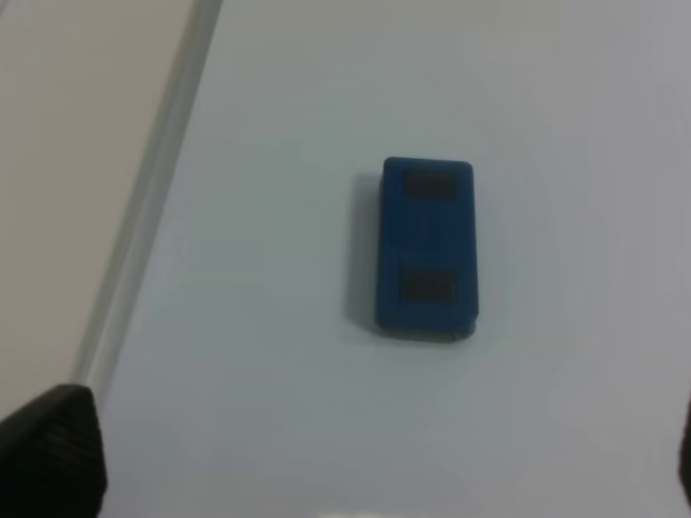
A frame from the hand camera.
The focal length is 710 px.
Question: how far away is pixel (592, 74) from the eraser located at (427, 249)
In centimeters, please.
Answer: 19.6cm

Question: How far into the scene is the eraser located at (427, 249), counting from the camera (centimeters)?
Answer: 38.0cm

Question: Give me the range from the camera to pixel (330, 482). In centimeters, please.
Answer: 34.8cm

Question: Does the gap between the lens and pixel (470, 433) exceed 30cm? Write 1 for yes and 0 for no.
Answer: 1

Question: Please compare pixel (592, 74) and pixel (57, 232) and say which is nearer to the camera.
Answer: Pixel (57, 232)

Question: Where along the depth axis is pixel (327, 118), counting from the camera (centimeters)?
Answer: 46.2cm

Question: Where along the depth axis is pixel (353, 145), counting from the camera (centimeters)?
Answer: 45.2cm

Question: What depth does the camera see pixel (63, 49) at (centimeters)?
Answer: 48.9cm

